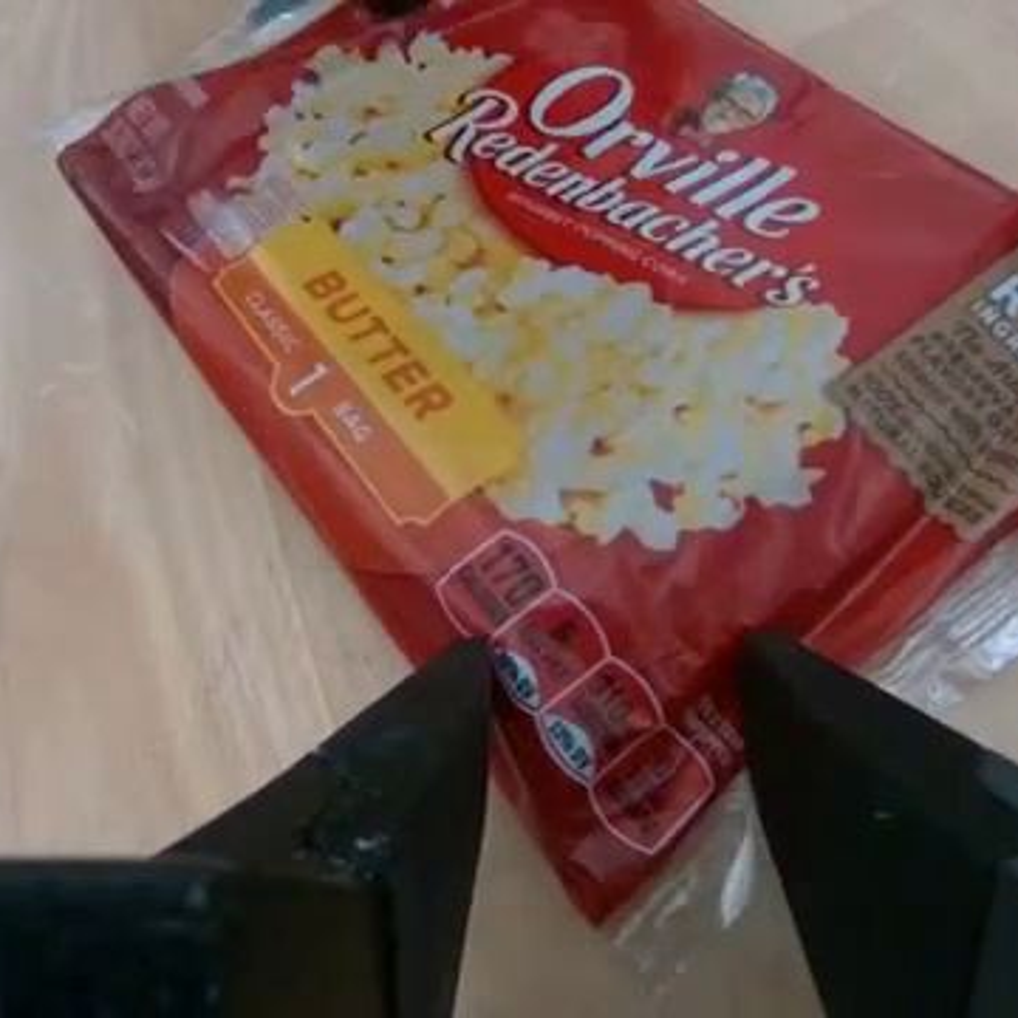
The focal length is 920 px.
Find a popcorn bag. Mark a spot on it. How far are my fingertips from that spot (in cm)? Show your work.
Where the fingertips would meet: at (611, 668), depth ≈ 10.9 cm
Popcorn bag: at (671, 369), depth ≈ 12.1 cm
Forward = object depth − fingertip depth = 12.1 − 10.9 = 1.2 cm
Right of the fingertips ≈ 0.9 cm
Down from the fingertips ≈ -3.7 cm
Straight-line distance = √(forward² + right² + down²) = √(1.2² + 0.9² + (-3.7)²) = 4.0 cm
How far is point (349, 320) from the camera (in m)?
0.134
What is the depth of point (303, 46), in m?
0.170
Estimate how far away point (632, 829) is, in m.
0.101
